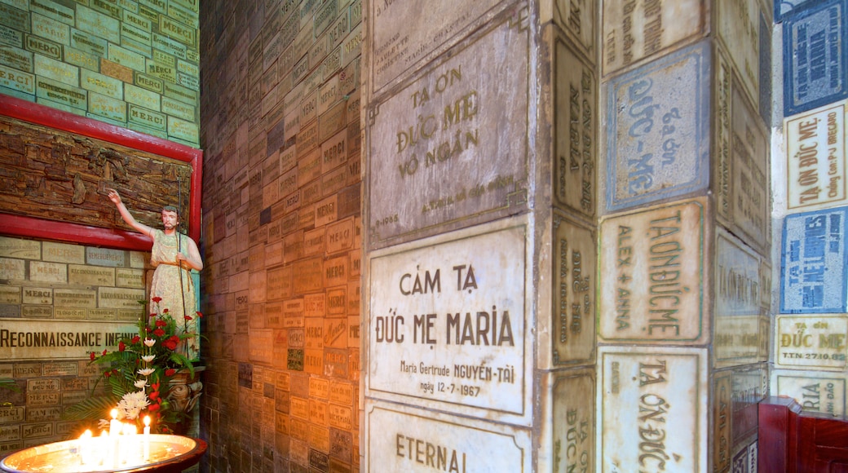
The beige plaque at (x=655, y=276) width?
0.20 m.
Would the blue plaque at (x=660, y=130) go between two walls 0.48 m apart? Write 1 for yes and 0 for no.
1
Estimate the real-world distance between the beige plaque at (x=655, y=276) and the flower arrangement at (x=140, y=373).
2.56 m.
How long is the religious statue physically?
1.07 m.
Hey, how wide's the flower arrangement?
0.57 m.
